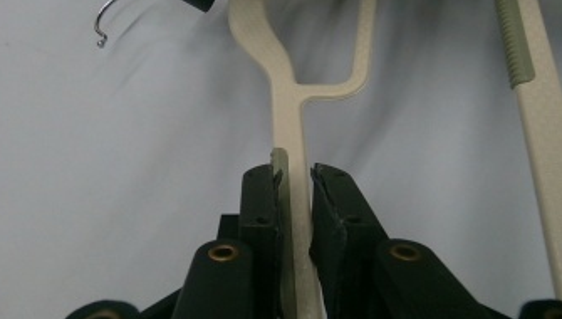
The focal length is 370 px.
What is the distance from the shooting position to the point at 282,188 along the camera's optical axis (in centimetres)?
10.8

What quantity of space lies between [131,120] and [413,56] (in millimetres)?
150

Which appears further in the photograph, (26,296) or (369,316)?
(26,296)

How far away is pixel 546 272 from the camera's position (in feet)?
0.460

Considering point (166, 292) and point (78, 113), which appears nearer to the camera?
point (166, 292)

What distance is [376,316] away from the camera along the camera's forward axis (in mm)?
73

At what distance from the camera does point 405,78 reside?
18.2 centimetres

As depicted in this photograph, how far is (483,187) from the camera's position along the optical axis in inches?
6.15

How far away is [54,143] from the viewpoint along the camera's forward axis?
0.644 ft

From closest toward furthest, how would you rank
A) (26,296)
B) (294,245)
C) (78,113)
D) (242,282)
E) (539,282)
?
(242,282)
(294,245)
(539,282)
(26,296)
(78,113)

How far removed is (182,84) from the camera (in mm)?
200

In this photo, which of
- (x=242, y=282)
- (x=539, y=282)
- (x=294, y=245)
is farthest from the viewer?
(x=539, y=282)

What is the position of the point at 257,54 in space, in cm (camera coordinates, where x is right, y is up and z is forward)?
(-1.0, 4.4, 15.4)

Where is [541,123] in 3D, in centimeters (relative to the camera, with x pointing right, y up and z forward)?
(7.1, 1.0, 10.4)

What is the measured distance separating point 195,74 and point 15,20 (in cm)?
15.0

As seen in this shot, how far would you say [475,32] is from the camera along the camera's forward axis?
0.615 feet

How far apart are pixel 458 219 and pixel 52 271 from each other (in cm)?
18.5

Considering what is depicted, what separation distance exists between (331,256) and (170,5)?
0.202m

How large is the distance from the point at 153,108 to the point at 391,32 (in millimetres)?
132

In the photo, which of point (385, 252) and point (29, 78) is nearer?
point (385, 252)

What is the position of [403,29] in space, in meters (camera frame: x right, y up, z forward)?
(0.062, 0.067, 0.194)

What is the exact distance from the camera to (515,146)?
6.36 inches

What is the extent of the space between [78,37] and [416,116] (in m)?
0.208
